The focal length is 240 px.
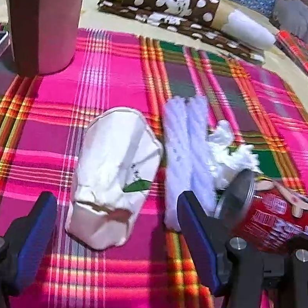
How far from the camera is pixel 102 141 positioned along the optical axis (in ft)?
0.476

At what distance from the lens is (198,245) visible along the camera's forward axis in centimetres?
8.9

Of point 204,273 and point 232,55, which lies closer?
point 204,273

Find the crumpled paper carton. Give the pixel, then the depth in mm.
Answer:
[115, 177], 127 mm

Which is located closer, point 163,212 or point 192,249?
point 192,249

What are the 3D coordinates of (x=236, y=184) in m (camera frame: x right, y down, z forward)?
(0.054, 0.020, 0.150)

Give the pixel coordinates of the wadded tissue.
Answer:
(230, 154)

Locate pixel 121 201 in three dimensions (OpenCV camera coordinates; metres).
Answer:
(-0.016, 0.025, 0.123)

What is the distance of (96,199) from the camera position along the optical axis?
11.7 cm

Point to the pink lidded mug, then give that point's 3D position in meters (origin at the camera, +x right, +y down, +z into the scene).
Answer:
[45,10], at (-0.087, -0.120, 0.159)

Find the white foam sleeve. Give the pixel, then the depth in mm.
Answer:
(183, 146), 172 mm

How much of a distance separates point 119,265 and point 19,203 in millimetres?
76

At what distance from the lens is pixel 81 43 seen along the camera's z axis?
0.909ft

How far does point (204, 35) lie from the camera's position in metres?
0.590

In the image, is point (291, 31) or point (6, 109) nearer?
point (6, 109)

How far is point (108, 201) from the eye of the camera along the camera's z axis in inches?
4.67

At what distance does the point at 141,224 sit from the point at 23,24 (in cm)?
17.1

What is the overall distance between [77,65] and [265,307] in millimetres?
299

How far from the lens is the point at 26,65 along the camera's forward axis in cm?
17.2

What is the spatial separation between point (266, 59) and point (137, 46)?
0.557 m

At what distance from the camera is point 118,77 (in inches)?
9.95
